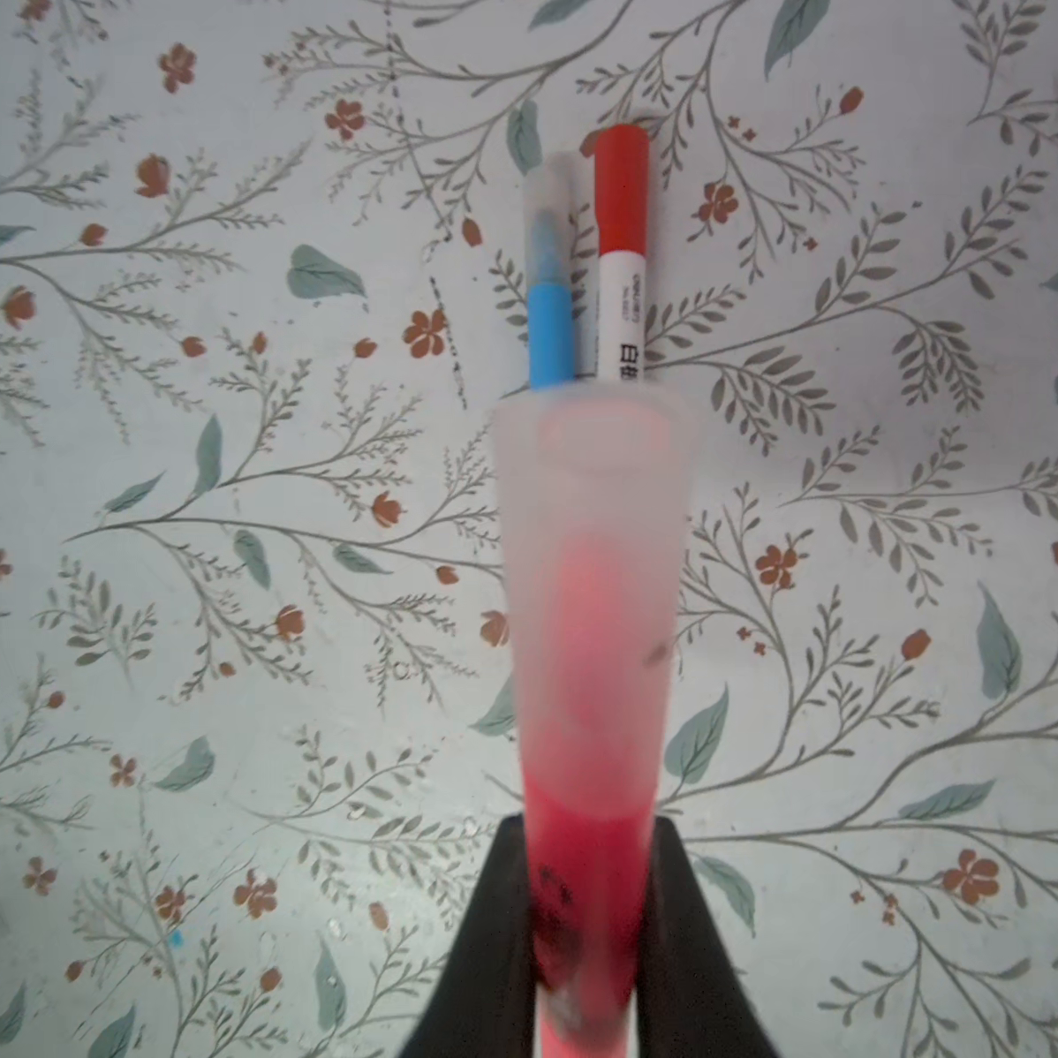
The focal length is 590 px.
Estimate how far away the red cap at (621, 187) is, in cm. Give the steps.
Actual size ≈ 3.7 cm
Opposite edges: (620, 250), (623, 125)
Size in the image = √((623 − 620)² + (250 − 125)²) = 125 px
Depth = focal length × actual size / size in the image = 590 × 3.7 / 125 = 17.5 cm
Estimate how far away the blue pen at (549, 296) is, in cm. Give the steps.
Actual size ≈ 7.7 cm
Opposite edges: (546, 157), (551, 386)
Size in the image = √((551 − 546)² + (386 − 157)²) = 229 px
Depth = focal length × actual size / size in the image = 590 × 7.7 / 229 = 19.8 cm
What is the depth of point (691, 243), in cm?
19.8
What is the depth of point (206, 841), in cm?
22.0
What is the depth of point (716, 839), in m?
0.194
